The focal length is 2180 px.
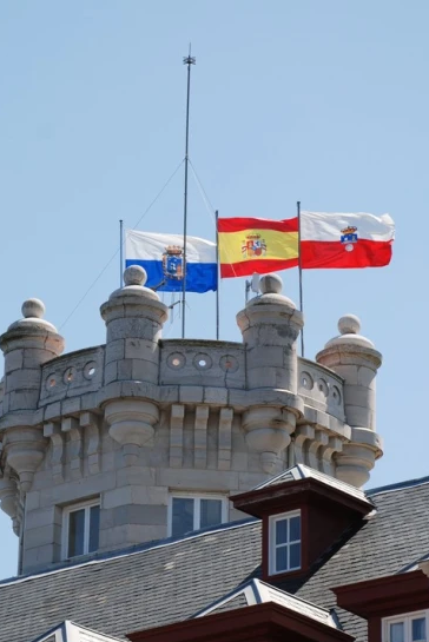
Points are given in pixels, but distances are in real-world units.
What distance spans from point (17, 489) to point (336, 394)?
24.0ft

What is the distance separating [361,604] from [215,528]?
772 centimetres

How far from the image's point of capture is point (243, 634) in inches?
960

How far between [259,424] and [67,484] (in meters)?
4.23

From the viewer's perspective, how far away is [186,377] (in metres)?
45.9

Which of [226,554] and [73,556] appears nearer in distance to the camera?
[226,554]

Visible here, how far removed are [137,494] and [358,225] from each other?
27.8 feet

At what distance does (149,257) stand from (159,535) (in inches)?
325

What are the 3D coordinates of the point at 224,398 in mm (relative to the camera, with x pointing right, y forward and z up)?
(210, 45637, -1627)

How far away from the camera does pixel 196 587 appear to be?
29.2m

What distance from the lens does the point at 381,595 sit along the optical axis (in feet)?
77.6

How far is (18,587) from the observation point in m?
32.5

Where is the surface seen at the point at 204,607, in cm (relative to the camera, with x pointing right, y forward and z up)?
(-12, 2670, -351)

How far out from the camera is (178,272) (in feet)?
160

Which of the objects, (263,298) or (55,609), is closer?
(55,609)

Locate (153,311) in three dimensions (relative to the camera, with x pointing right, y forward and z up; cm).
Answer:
(-128, 4601, 20)

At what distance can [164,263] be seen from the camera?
49068mm

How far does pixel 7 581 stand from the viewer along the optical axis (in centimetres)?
3315

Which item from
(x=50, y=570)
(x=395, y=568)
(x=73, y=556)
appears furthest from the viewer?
(x=73, y=556)

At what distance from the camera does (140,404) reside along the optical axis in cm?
4514

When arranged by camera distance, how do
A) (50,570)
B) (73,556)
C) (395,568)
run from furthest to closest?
1. (73,556)
2. (50,570)
3. (395,568)

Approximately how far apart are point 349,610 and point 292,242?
2471 cm
